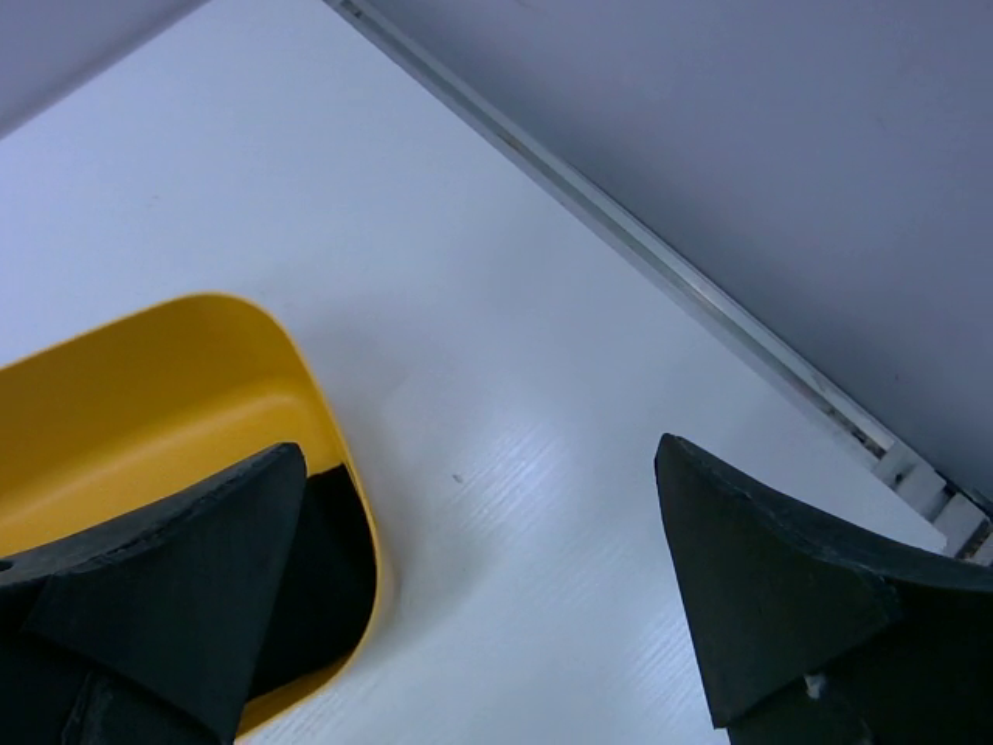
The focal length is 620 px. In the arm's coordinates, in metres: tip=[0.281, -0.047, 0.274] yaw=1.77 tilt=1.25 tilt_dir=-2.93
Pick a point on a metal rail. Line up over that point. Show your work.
Metal rail: at (698, 297)
Going straight down, the gripper lands at: (515, 556)
Offset right in the image ~ 0.140 m
Offset up in the image ~ 0.182 m
Image right, in the arm's axes = (cos(yaw), sin(yaw)) = (cos(1.77), sin(1.77)) = (-0.198, 0.980)
Image up, in the arm's axes = (-sin(yaw), cos(yaw)) = (-0.980, -0.198)
Move = offset right * image right + offset up * image up = 0.140 * (-0.198, 0.980) + 0.182 * (-0.980, -0.198) = (-0.206, 0.101) m
New position = tip + move = (0.281, -0.047) + (-0.206, 0.101) = (0.075, 0.054) m
Length of the move = sqrt((-0.206)**2 + 0.101**2) = 0.229 m
Lined up before the move (within 0.02 m)? 0.229 >= 0.02, so no
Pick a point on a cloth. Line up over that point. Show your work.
Cloth: at (318, 576)
Going straight down, the gripper lands at: (515, 556)
Offset right in the image ~ -0.111 m
Offset up in the image ~ -0.013 m
Image right, in the arm's axes = (cos(yaw), sin(yaw)) = (cos(1.77), sin(1.77)) = (-0.198, 0.980)
Image up, in the arm's axes = (-sin(yaw), cos(yaw)) = (-0.980, -0.198)
Move = offset right * image right + offset up * image up = -0.111 * (-0.198, 0.980) + (-0.013) * (-0.980, -0.198) = (0.035, -0.106) m
New position = tip + move = (0.281, -0.047) + (0.035, -0.106) = (0.316, -0.153) m
Length of the move = sqrt(0.035**2 + (-0.106)**2) = 0.112 m
Lined up before the move (within 0.02 m)? 0.112 >= 0.02, so no
